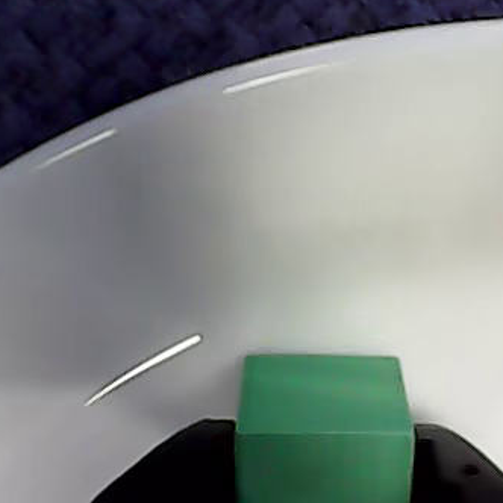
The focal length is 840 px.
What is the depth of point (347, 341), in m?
0.11
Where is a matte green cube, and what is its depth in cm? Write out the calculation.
Location: (323, 437)
Endpoints: (236, 464), (410, 467)
Apparent size = √((410 - 236)² + (467 - 464)²) = 174 px
True size ≈ 2.1 cm
Depth = focal length · true size / apparent size = 840 · 2.1 / 174 = 10.1 cm
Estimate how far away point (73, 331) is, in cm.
10.5
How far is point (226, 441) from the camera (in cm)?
9.8
